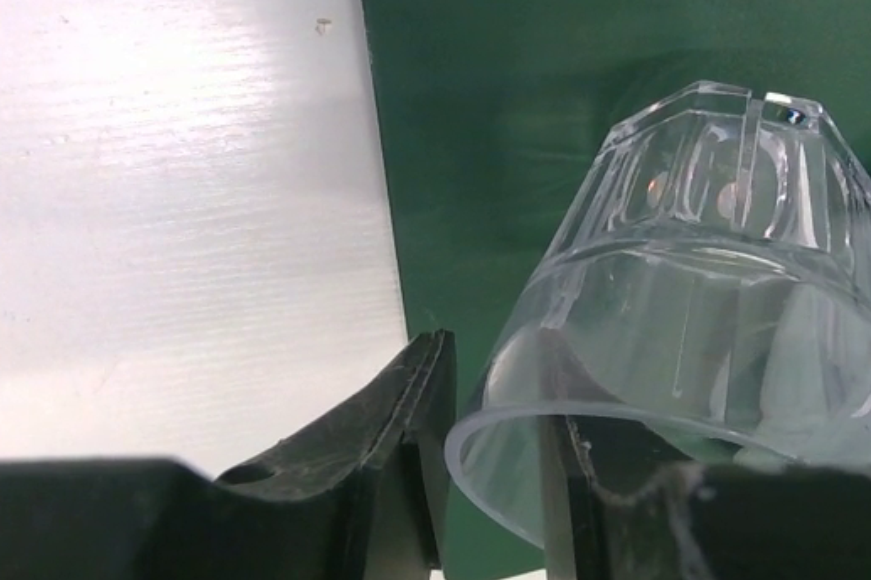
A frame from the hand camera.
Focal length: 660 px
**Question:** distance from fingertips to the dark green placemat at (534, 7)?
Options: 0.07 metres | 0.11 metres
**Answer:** 0.07 metres

